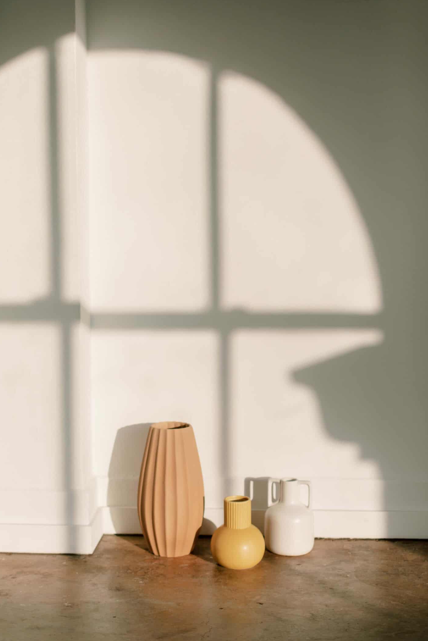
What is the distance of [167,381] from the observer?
2.50 metres

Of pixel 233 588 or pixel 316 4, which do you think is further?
pixel 316 4

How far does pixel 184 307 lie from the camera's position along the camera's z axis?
249 centimetres

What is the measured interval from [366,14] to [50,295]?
1.61 meters

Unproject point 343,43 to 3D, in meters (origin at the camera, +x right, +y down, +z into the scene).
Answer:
(0.50, -1.07, 2.41)

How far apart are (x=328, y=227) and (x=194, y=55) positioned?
0.85m

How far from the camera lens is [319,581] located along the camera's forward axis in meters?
2.06

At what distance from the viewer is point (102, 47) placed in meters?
2.46

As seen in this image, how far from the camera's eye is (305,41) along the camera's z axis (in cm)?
241

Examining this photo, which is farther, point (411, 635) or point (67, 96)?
point (67, 96)

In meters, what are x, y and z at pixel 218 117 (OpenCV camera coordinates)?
(0.02, -0.79, 2.45)

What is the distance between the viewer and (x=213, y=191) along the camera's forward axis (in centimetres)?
246

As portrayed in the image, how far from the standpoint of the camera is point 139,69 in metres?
2.46

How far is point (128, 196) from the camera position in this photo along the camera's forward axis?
2483mm

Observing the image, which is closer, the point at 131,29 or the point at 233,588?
the point at 233,588

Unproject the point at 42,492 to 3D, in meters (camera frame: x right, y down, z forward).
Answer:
(-0.64, 0.64, 2.35)

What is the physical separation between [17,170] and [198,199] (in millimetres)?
687

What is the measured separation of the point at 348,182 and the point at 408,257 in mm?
372

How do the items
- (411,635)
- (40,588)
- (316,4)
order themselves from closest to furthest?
(411,635) < (40,588) < (316,4)

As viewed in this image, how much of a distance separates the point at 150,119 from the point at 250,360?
1.02 metres

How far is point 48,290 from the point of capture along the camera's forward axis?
235cm

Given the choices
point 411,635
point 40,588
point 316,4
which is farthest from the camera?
point 316,4

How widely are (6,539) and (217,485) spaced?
0.82 metres
